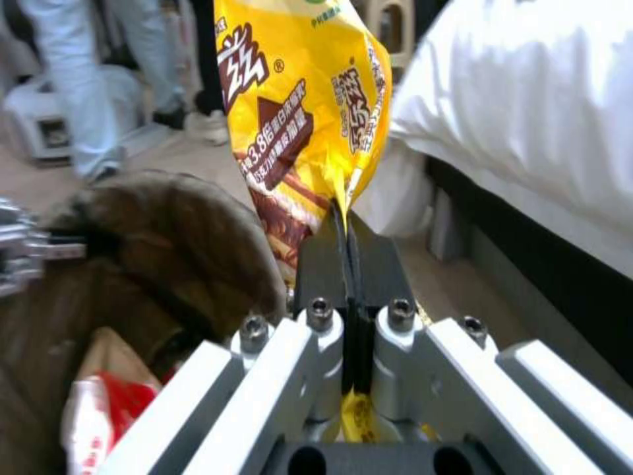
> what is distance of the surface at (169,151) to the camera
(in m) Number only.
1.524
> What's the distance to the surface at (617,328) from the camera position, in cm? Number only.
44.8
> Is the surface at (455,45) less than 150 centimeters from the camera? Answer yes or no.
Yes
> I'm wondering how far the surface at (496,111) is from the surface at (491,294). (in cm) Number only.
41.5
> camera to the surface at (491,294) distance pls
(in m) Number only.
0.806
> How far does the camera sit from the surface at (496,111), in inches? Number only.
20.3
